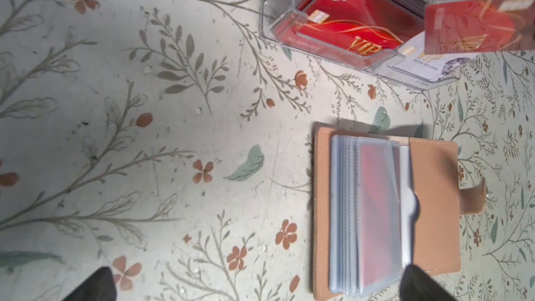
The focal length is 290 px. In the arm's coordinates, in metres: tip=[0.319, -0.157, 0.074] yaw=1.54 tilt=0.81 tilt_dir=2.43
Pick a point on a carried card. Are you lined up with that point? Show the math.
Carried card: at (489, 24)
Where the gripper would land if lowered vertically: (185, 241)
Offset right in the image: about 0.080 m
Offset up in the image: about 0.086 m
Image right, in the arm's axes = (cos(yaw), sin(yaw)) = (cos(1.54), sin(1.54)) = (0.031, 1.000)
Image up, in the arm's axes = (-sin(yaw), cos(yaw)) = (-1.000, 0.031)
Move = offset right * image right + offset up * image up = 0.080 * (0.031, 1.000) + 0.086 * (-1.000, 0.031) = (-0.084, 0.083) m
Target = tip + move = (0.319, -0.157) + (-0.084, 0.083) = (0.235, -0.074) m
Distance to move = sqrt((-0.084)^2 + 0.083^2) = 0.118 m
Lined up (within 0.02 m)? 0.118 >= 0.02, so no
